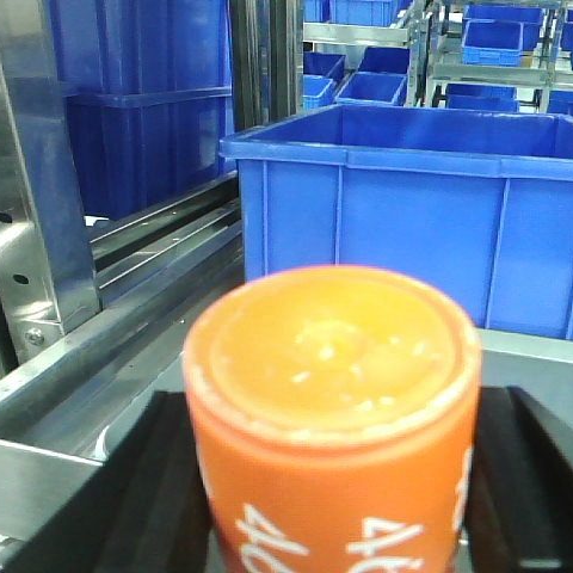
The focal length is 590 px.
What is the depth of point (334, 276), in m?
0.108
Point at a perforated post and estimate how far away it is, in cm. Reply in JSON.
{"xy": [7, 179], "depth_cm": 41.0}
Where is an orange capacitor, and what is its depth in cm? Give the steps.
Location: (332, 395)
Edge pixels: (191, 419), (475, 419)
Size in pixels = 475 − 191 = 284 px
Physical size ≈ 4.1 cm
Depth = focal length × physical size / size in pixels = 590 × 4.1 / 284 = 8.5 cm
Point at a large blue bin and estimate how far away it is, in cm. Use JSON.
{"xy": [437, 203], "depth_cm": 49.4}
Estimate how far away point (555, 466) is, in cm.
8.8
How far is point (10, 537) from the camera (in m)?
0.375
